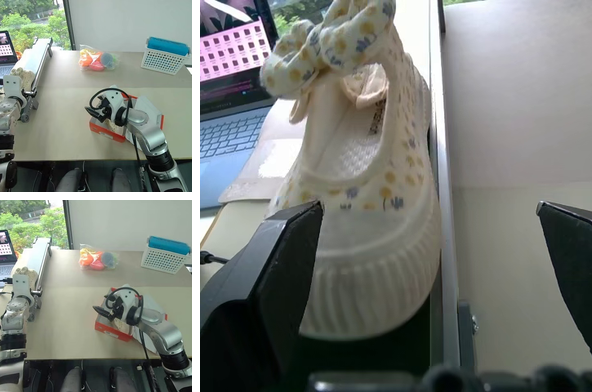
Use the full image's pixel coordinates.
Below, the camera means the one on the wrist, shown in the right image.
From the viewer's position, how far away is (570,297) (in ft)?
0.275

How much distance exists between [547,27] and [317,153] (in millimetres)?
331

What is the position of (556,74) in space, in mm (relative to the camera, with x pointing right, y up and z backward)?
(148, 113, -292)

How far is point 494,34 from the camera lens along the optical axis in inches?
14.33

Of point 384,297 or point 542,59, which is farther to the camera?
point 542,59

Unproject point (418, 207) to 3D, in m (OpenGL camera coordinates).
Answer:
(0.010, -0.005, -0.135)

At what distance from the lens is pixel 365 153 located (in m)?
0.144

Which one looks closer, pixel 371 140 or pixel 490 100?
pixel 371 140

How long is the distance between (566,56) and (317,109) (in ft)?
0.876

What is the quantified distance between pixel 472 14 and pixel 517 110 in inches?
8.36

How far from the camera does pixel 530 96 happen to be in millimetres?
279

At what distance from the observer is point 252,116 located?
0.561 m

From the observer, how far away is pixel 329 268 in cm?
12.1

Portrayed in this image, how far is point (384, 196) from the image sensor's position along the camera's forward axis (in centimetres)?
13.1

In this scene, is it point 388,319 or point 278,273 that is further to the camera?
point 388,319

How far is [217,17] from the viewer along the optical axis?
0.535 m

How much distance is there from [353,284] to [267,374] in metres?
0.054

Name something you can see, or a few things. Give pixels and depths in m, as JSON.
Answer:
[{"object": "cream shoe", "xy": [365, 187], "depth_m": 0.132}]
